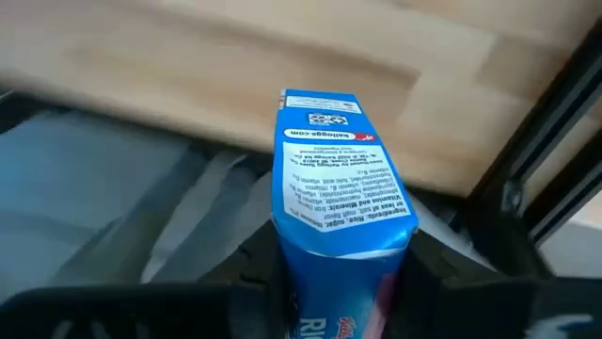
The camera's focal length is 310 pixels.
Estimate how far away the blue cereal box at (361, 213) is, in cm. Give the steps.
Physical span ≈ 3.8 cm
Endpoints: (272, 213), (416, 213)
Apparent span = 416 − 272 = 144 px
Depth = focal length × physical span / apparent span = 310 × 3.8 / 144 = 8.2 cm
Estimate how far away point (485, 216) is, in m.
0.248
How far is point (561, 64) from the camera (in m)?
0.201
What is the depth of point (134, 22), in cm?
21.9
